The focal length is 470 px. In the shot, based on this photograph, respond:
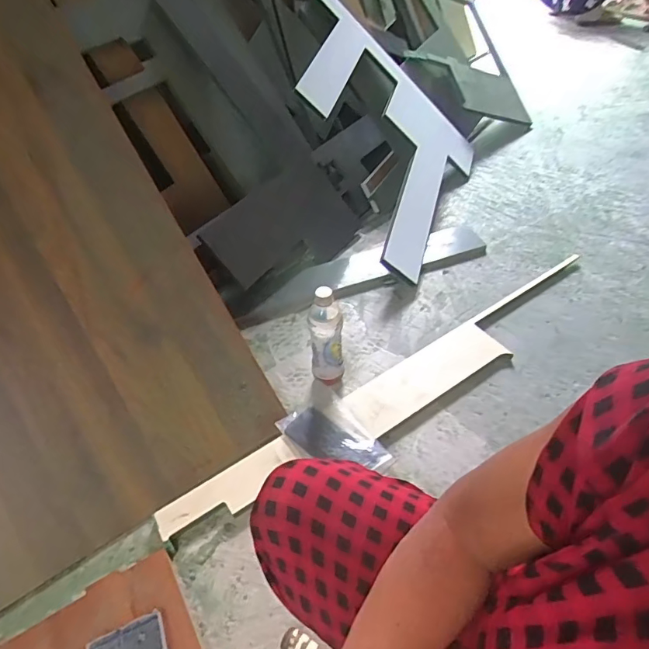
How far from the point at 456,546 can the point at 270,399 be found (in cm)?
54.9

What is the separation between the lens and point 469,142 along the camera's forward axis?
157.5 centimetres

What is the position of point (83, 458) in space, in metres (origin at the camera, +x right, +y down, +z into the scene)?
(-0.394, 0.219, 0.774)

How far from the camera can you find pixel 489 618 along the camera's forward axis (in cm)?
27.5

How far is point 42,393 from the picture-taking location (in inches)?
30.41

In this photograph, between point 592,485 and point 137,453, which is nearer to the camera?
point 592,485

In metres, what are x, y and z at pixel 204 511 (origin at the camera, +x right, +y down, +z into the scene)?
(-0.194, 0.302, 0.765)

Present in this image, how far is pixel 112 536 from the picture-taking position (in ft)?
2.480

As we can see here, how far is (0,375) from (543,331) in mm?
1021

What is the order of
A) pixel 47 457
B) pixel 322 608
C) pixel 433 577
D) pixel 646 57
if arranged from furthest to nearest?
pixel 646 57, pixel 47 457, pixel 322 608, pixel 433 577

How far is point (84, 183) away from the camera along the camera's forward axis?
2.836ft

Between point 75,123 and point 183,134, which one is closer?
point 75,123

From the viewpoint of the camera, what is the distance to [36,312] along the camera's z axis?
791 millimetres

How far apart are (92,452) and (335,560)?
1.763 feet

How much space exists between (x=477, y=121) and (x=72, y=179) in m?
1.281

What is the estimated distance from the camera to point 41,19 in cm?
90.2

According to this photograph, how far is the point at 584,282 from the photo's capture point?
111.1 centimetres

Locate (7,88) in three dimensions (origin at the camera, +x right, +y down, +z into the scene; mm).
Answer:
(-582, -434, 868)

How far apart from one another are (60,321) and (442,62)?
140.6 cm

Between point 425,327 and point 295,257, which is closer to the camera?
point 425,327

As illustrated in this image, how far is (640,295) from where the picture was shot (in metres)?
1.080

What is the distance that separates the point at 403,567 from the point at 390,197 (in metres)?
1.102

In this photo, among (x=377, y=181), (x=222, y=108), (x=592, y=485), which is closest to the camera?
(x=592, y=485)
